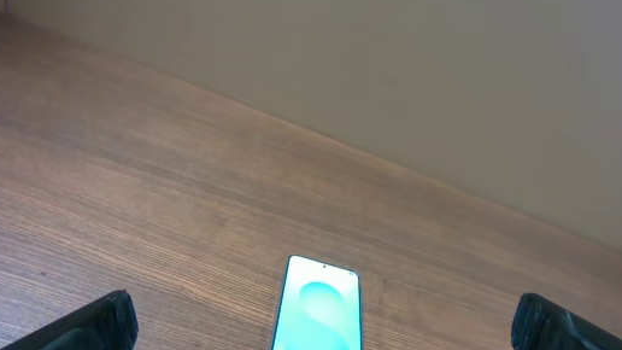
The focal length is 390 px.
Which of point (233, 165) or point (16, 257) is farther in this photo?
point (233, 165)

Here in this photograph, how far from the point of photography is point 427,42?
53.8cm

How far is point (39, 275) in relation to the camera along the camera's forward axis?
0.277 metres

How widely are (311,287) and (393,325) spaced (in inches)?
3.16

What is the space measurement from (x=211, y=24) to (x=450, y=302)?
0.487m

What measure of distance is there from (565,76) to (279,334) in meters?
0.519

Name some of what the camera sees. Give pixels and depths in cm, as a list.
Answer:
- phone [320,340]: 29.7 cm

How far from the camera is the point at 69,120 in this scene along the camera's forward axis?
440 mm

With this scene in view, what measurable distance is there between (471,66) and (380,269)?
1.081 feet

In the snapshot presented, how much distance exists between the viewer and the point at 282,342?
28.5 cm

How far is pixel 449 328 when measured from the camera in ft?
1.180

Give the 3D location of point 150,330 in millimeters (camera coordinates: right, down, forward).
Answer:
(-108, 105, 269)

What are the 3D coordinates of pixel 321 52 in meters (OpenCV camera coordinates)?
(0.016, -0.178, 0.568)

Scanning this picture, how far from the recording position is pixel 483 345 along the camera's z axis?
13.96 inches

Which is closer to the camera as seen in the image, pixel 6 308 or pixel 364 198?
pixel 6 308

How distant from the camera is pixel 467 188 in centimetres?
63.3

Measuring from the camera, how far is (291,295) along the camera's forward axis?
12.83 inches

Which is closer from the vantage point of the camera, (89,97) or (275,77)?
(89,97)
